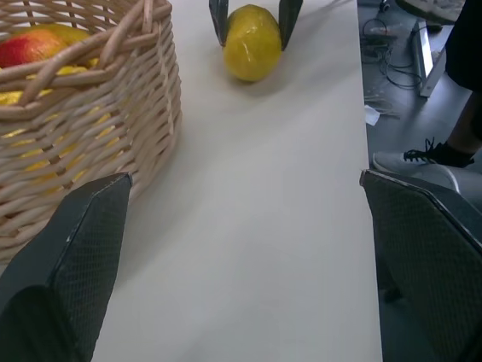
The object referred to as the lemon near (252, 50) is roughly 66 millimetres long.
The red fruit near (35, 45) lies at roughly 226 millimetres from the camera.
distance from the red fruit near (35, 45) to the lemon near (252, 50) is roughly 159 millimetres
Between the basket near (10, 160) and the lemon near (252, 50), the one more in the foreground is the basket.
